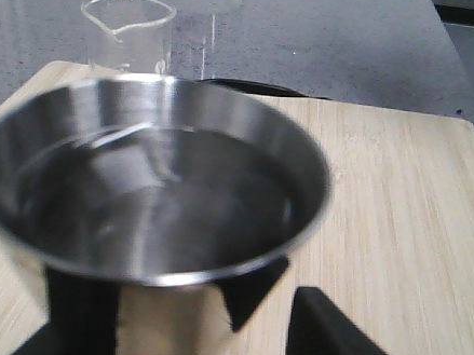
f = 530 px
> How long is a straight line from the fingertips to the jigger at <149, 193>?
approximately 3.2cm
